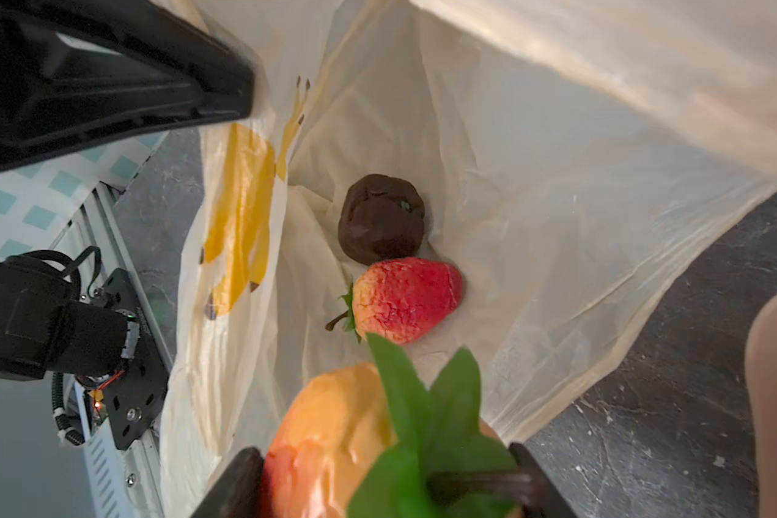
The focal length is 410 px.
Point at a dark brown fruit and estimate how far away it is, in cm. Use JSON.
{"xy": [383, 213], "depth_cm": 27.8}
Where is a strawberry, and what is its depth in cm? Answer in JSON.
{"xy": [408, 292], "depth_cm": 25.5}
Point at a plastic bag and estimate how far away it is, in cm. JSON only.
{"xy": [538, 29], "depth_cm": 6.5}
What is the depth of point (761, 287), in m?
0.204
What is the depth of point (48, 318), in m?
0.349
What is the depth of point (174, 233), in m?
0.485
